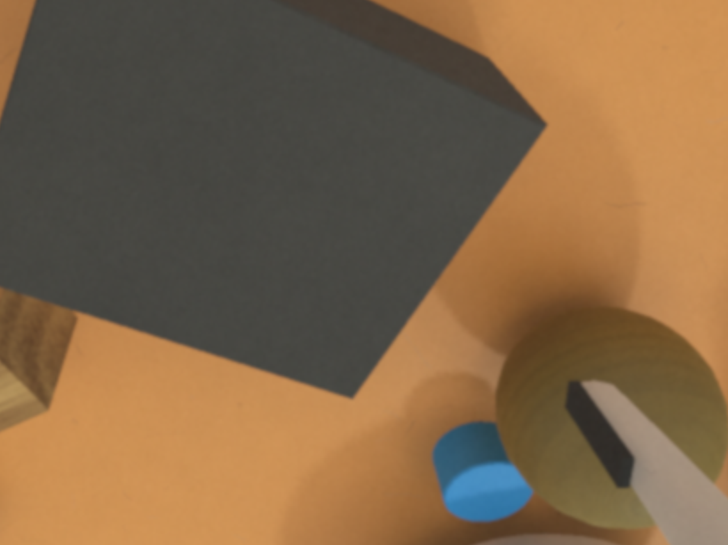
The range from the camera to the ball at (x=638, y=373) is 9 inches.
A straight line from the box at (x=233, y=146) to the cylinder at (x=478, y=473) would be 7 inches long.
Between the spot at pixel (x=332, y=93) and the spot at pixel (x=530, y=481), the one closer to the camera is the spot at pixel (x=332, y=93).
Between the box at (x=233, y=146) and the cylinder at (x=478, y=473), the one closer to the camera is the box.
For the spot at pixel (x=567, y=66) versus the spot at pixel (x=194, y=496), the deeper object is the spot at pixel (x=194, y=496).
